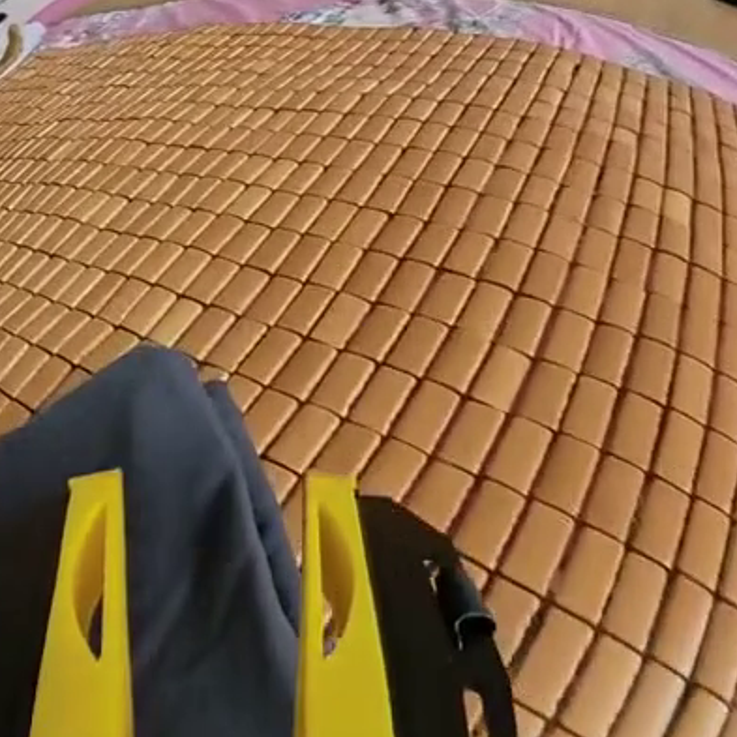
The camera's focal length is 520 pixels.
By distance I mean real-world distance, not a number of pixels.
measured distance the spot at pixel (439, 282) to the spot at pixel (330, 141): 19.4 cm
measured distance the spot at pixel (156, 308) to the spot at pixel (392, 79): 35.6 cm
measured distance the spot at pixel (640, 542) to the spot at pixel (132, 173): 48.8 cm
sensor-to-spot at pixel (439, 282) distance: 33.5 cm
